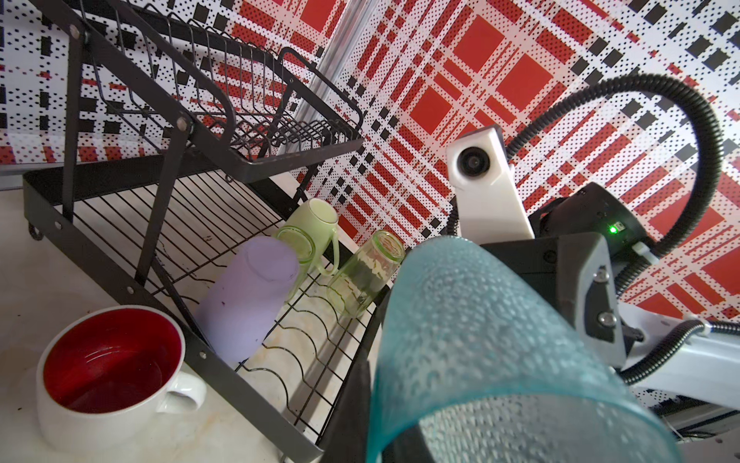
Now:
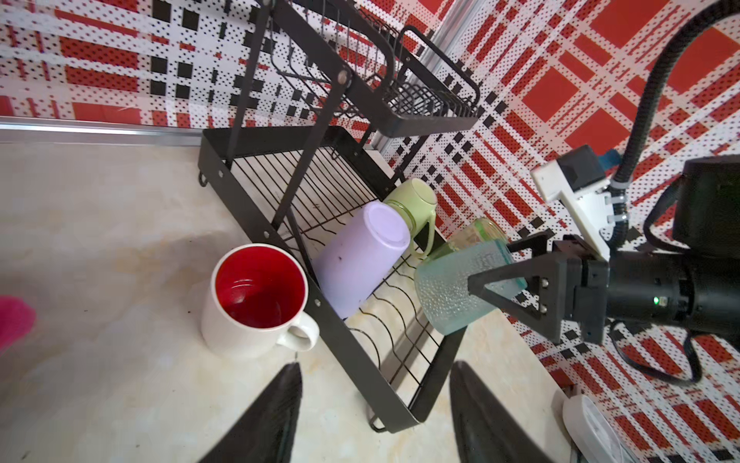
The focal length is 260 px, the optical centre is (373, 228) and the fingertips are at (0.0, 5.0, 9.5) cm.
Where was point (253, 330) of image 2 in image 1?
[111, 415]
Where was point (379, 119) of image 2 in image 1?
[231, 166]
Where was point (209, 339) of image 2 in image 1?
[51, 439]
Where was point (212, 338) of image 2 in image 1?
[56, 437]
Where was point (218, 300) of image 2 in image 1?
[50, 395]
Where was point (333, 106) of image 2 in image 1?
[179, 150]
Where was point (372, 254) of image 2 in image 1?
[258, 295]
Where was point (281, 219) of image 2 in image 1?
[145, 272]
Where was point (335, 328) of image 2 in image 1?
[226, 379]
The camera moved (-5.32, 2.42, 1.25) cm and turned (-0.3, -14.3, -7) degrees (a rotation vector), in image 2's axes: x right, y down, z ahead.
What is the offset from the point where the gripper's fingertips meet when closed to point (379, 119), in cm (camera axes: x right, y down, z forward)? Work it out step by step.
Same point in image 1: (231, 166)
Lens distortion: small
With the camera's turn undone = (231, 166) rotated by (0.3, 14.3, 7) degrees = (314, 159)
Parallax in x = 314 − 379 = -65 px
Pixels from centre = 314 − 373 = -59 px
Depth = (focal length × move right − pixels from centre × move ahead) / parallax = (260 × (-5.32) − (-59) × 1.25) / (-65) = (-1383.2 − (-73.75)) / (-65) = -1309.45 / (-65) = 20.1 cm
Right of the camera ≈ 0.4 cm
Down from the camera ≈ -7.9 cm
From the fingertips = (right, down, depth) − fingertips = (0.4, -7.9, 20.1) − (0.0, 5.0, 9.5) = (0.4, -12.9, 10.6) cm
Between the fingers? no
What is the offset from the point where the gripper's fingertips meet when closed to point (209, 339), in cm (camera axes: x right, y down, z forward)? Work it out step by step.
Same point in image 1: (51, 439)
Lens distortion: small
With the camera's turn undone = (51, 439) rotated by (0.3, 14.3, 7) degrees = (163, 362)
Parallax in x = 163 − 209 = -46 px
Pixels from centre = 163 − 373 = -210 px
Depth = (focal length × move right − pixels from centre × move ahead) / parallax = (260 × (-5.32) − (-210) × 1.25) / (-46) = (-1383.2 − (-262.5)) / (-46) = -1120.7 / (-46) = 24.4 cm
Right of the camera ≈ -15.6 cm
Down from the camera ≈ 9.7 cm
From the fingertips = (right, down, depth) − fingertips = (-15.6, 9.7, 24.4) − (0.0, 5.0, 9.5) = (-15.6, 4.7, 14.9) cm
Between the fingers? no
